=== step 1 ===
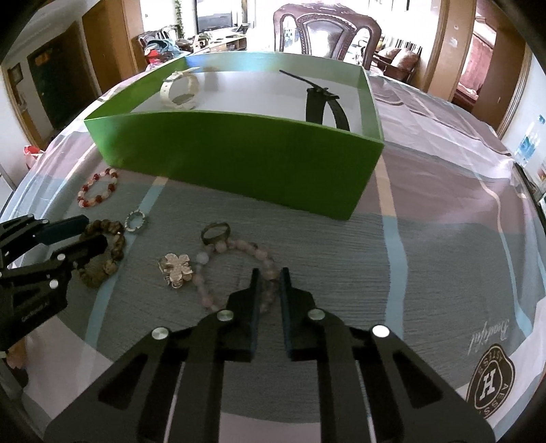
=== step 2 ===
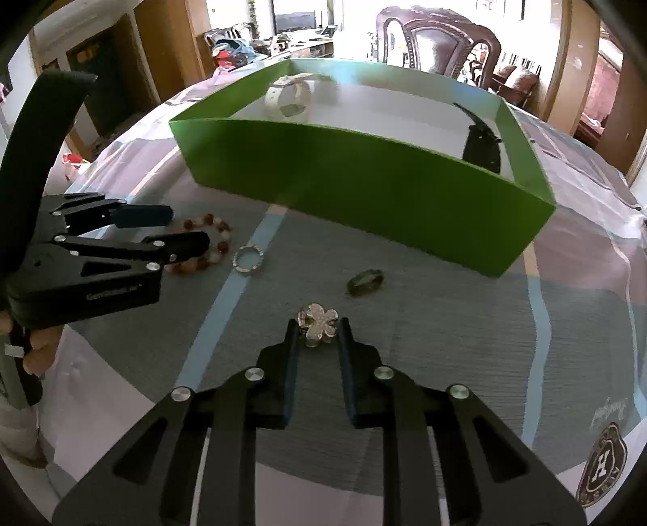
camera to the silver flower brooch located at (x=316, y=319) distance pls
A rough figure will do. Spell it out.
Thirteen centimetres

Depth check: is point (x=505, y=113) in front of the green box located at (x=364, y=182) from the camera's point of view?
No

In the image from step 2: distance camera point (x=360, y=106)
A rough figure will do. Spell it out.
Twenty-seven centimetres

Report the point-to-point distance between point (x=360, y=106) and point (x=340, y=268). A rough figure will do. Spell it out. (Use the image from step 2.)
Twenty-four centimetres

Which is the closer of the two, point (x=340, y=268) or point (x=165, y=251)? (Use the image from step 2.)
Point (x=165, y=251)

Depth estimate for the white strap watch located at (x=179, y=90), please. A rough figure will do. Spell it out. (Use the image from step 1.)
Twenty-three centimetres

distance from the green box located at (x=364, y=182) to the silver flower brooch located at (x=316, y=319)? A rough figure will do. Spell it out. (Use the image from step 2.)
Eight centimetres

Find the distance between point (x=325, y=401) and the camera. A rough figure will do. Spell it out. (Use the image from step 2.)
Eleven centimetres

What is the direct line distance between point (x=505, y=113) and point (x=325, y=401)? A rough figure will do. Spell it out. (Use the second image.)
Thirty centimetres

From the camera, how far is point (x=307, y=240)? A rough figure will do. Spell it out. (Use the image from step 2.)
Seventeen centimetres

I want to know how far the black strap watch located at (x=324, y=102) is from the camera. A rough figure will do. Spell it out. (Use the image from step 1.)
Thirteen centimetres

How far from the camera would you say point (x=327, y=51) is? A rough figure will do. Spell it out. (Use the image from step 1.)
Sixty-four centimetres

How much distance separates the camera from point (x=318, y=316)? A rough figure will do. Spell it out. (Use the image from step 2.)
Thirteen centimetres

